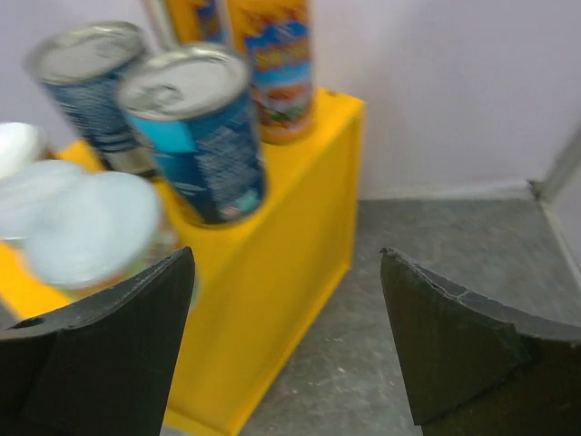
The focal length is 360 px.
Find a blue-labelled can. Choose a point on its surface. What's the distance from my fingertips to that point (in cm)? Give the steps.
Where the fingertips would meet: at (286, 259), depth ~ 14.9 cm
Blue-labelled can: at (186, 100), depth ~ 21.2 cm
Forward = object depth - fingertip depth = 21.2 - 14.9 = 6.3 cm
Right of the fingertips ~ -6.1 cm
Down from the fingertips ~ -8.8 cm
Total distance = sqrt(forward**2 + right**2 + down**2) = sqrt(6.3**2 + (-6.1)**2 + (-8.8)**2) = 12.4 cm
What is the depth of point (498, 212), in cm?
68.7
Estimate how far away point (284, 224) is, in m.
0.334
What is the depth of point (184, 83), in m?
0.225
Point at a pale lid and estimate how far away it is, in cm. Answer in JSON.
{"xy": [89, 235], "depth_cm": 18.4}
